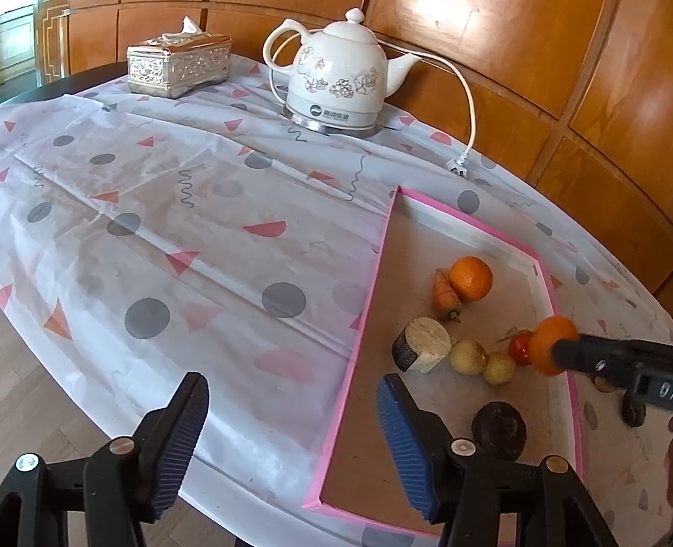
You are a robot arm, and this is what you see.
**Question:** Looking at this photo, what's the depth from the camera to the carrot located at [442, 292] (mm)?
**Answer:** about 262 mm

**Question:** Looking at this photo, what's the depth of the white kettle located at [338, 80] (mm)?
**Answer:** about 421 mm

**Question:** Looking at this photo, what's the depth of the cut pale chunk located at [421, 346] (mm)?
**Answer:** about 209 mm

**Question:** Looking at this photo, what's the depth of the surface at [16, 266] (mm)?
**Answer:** about 194 mm

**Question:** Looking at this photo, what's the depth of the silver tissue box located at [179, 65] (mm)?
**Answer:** about 444 mm

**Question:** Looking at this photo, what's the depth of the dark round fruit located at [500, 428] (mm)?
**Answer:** about 181 mm

